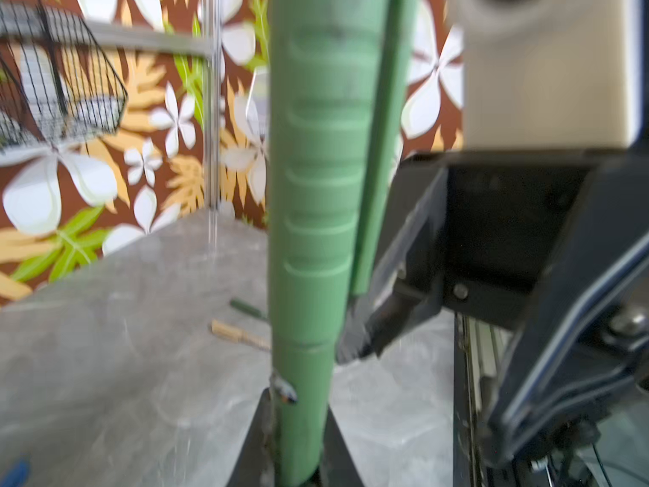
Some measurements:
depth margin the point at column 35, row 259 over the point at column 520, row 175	32.9 centimeters.
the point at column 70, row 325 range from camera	41.6 centimeters.
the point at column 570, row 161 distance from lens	10.4 centimeters.
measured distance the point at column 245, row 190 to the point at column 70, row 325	50.8 centimeters.
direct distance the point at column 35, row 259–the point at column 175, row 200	32.4 centimeters.
